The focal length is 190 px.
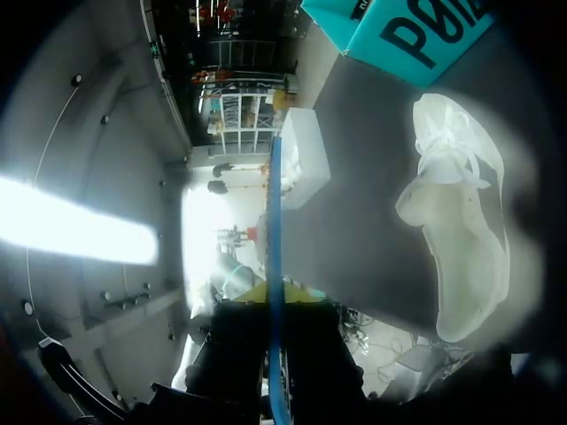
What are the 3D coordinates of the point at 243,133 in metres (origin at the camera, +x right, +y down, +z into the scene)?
(-0.894, -2.139, 4.546)

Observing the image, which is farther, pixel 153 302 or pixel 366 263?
pixel 153 302

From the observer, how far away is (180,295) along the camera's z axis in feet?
13.545

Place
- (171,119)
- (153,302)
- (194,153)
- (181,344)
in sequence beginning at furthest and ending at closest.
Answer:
(194,153) > (181,344) > (171,119) > (153,302)

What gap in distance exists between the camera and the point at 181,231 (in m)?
4.619

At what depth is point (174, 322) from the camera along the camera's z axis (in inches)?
150.76

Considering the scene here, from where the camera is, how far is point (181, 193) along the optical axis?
477.5 cm

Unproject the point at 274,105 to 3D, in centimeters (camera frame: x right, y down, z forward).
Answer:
(-5.3, -190.7, 289.0)

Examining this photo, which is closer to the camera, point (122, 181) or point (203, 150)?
point (122, 181)

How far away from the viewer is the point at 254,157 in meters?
5.336

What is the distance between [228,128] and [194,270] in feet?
12.090

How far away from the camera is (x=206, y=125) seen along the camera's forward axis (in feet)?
16.372

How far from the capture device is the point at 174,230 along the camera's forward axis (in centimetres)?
456.2

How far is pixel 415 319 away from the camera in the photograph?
8.92 inches

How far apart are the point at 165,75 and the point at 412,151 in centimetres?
424.9

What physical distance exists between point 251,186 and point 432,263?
5173mm

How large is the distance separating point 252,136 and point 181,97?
2.273 metres

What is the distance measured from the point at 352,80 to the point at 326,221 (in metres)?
0.446

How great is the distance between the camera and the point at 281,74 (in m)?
2.891

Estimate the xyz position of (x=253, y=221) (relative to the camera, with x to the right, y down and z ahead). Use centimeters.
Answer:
(-63.5, 19.6, 506.3)

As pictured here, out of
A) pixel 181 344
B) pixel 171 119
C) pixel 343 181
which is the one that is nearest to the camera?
pixel 343 181

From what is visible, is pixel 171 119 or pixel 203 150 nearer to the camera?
pixel 171 119

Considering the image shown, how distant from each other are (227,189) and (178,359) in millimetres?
5018
